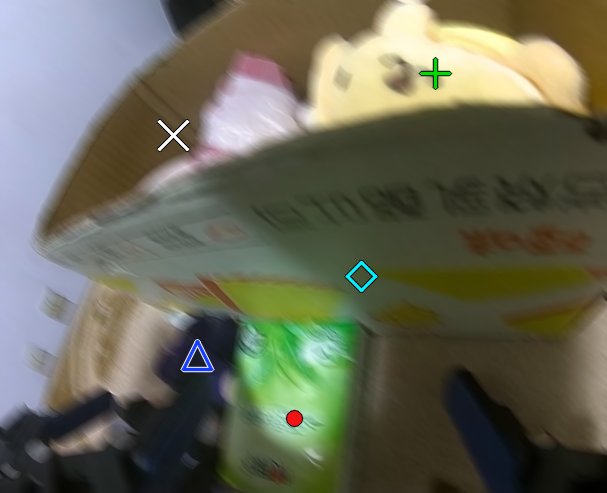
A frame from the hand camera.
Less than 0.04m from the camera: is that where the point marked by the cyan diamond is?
No
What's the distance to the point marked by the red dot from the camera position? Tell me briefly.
Its depth is about 0.104m.
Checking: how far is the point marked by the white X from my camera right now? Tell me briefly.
Approximately 0.227m.
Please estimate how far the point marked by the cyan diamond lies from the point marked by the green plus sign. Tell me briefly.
Somewhere around 0.054m.
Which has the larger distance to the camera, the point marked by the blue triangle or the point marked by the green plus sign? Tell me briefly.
It would be the point marked by the blue triangle.
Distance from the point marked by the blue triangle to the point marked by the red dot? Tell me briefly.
About 0.064m, straight-line.
